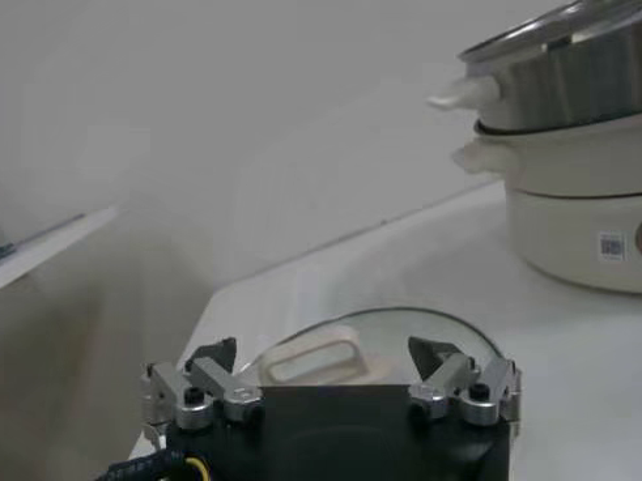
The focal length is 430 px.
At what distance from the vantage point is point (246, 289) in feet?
2.292

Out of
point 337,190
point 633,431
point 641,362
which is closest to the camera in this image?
point 633,431

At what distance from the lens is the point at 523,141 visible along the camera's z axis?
0.347 metres

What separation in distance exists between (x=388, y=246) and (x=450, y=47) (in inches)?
12.40

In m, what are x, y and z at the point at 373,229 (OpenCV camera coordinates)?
(0.087, -0.018, 0.729)

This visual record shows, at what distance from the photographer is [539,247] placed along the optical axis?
396 mm

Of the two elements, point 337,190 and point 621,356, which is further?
point 337,190

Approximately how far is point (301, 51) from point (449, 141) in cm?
27.2

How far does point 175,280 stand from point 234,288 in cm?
12.2

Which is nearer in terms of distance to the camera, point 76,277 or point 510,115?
point 510,115

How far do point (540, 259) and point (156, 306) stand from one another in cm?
64.3

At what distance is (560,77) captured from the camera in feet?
0.983

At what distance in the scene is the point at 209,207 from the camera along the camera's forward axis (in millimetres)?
729

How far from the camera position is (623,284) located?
33.4cm

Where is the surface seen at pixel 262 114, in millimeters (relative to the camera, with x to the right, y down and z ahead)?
(-95, -201, 685)

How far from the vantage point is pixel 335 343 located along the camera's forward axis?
32.7cm

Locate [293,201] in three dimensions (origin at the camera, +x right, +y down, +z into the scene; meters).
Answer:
(-0.048, -0.065, 0.727)

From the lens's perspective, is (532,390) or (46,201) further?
(46,201)

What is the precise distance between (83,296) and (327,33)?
0.628m

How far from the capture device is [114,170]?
2.333 ft

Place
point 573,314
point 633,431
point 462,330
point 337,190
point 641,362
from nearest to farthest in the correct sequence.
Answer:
point 633,431 → point 641,362 → point 573,314 → point 462,330 → point 337,190

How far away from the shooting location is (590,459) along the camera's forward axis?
245 millimetres

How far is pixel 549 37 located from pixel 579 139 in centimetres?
7.3
